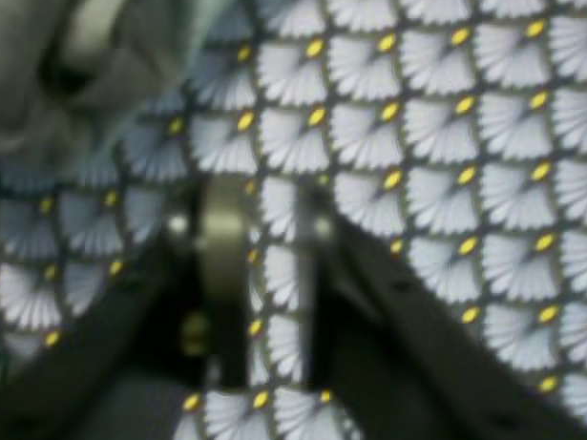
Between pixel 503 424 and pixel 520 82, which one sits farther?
pixel 520 82

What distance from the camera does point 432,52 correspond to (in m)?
0.205

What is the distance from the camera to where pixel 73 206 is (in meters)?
0.208

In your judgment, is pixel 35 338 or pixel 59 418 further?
pixel 35 338

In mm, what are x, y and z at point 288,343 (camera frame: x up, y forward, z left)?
(-49, 205, 2)

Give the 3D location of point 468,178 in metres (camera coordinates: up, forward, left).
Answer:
(0.015, 0.204, -0.066)

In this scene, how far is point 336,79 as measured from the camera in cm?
20.6

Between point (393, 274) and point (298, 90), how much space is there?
0.137 metres

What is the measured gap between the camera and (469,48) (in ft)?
0.670

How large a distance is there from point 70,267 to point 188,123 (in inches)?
2.96

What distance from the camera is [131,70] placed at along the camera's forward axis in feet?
0.614

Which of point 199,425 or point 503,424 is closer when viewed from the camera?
point 503,424

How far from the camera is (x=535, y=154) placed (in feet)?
0.666

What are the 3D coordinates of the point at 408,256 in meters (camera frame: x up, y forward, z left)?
(-0.014, 0.205, -0.044)

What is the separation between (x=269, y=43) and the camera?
0.681 ft

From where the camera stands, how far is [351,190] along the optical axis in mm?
205

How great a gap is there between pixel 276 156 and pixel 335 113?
1.11 inches

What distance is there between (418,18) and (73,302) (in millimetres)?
175

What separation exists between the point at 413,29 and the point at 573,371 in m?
0.144

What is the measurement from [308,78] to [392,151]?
0.043 metres

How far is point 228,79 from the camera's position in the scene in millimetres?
208
